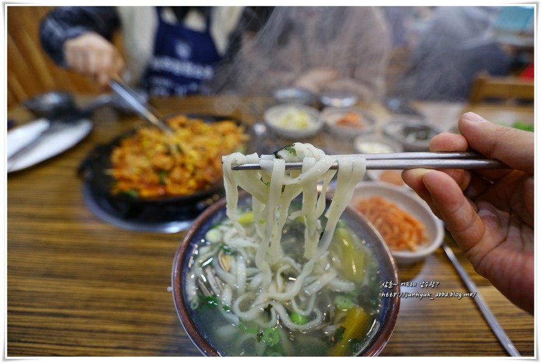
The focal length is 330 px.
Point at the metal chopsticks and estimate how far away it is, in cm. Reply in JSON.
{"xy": [406, 160], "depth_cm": 23.0}
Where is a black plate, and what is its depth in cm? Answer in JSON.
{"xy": [107, 180], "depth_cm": 41.2}
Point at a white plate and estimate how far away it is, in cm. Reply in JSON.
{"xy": [410, 208], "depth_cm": 36.7}
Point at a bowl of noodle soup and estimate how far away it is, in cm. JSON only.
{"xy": [284, 274], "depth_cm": 28.0}
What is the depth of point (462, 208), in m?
0.24
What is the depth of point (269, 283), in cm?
27.0
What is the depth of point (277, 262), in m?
0.28
